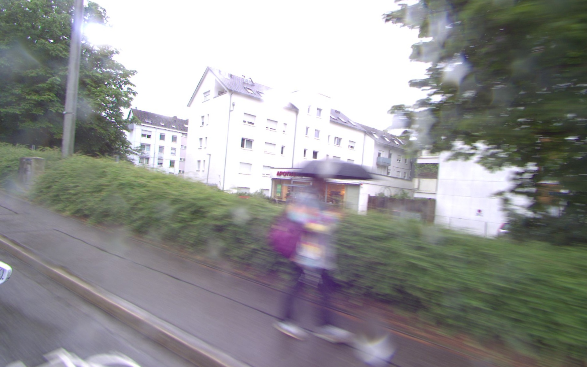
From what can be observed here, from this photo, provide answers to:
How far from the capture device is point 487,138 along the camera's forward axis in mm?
4519

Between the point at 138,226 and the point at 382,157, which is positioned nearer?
the point at 138,226

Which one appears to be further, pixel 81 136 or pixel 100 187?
pixel 81 136

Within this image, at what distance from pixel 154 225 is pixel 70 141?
7.21m

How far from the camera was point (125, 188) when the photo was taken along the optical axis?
6442mm

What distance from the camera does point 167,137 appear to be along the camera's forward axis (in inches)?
2677

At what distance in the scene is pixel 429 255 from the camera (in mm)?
3614

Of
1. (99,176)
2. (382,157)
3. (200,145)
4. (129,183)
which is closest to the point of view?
(129,183)

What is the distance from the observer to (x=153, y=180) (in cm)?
609

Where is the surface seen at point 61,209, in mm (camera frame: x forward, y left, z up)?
(7248, 5613, -406)

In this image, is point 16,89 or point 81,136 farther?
point 81,136

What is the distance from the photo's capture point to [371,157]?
49309mm

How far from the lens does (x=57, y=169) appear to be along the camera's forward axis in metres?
8.68

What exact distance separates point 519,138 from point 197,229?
5250mm

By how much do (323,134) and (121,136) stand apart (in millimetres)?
26285

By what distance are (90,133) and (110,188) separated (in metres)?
20.3

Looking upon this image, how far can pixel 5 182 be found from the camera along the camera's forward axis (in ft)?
33.7

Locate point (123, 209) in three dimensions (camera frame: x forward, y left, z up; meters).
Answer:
(6.12, 3.48, -0.34)

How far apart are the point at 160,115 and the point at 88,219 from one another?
240 feet

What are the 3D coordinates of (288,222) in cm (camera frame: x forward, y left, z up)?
(284, 6, -28)

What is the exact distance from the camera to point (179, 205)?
213 inches

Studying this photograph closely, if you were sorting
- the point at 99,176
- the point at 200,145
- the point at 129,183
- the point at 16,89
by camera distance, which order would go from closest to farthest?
the point at 129,183
the point at 99,176
the point at 16,89
the point at 200,145

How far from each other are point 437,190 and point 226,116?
23509 mm
